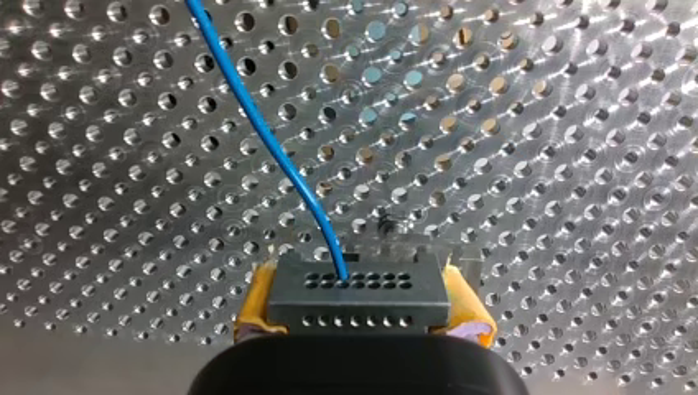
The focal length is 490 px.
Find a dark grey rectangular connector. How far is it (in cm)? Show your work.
Pixel: (390, 300)
Edge pixels: (270, 293), (445, 293)
Size in pixels = 445 − 270 = 175 px
Actual size ≈ 4.0 cm
Distance from the camera = focal length × actual size / size in pixels = 490 × 4.0 / 175 = 11.2 cm
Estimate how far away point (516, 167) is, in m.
0.252
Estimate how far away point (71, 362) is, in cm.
32.9
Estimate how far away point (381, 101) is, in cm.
24.2
